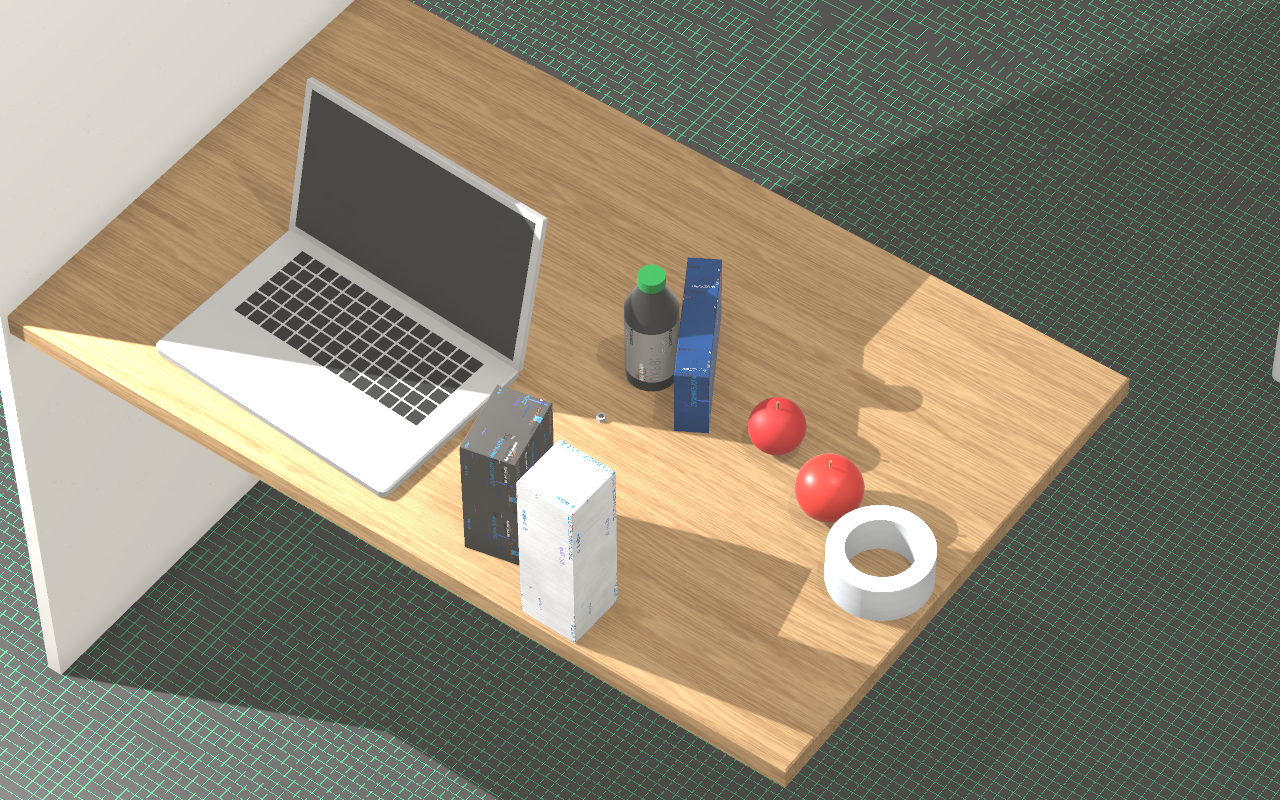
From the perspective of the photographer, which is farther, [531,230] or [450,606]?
[450,606]

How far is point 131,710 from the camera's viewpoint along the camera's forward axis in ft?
17.624

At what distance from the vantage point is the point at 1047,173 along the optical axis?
5.937 meters

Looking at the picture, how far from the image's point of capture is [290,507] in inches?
219.44

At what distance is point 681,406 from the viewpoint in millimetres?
4782

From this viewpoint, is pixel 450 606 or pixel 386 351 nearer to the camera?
pixel 386 351

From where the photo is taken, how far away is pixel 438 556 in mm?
4705

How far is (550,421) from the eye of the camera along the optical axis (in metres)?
4.640

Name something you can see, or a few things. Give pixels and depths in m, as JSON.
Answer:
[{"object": "laptop", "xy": [372, 300], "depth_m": 4.921}]

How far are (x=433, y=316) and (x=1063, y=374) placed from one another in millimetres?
687

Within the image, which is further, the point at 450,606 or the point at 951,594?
the point at 450,606

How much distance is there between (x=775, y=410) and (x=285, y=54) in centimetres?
79.9

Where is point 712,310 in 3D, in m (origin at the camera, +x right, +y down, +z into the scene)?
(0.077, -0.095, 4.803)

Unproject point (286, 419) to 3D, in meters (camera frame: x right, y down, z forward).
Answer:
(-0.378, 0.021, 4.812)

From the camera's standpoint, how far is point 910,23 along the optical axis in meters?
6.120

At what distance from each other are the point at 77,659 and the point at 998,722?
43.64 inches

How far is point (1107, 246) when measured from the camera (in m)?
5.852

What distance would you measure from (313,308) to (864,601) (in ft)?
2.371
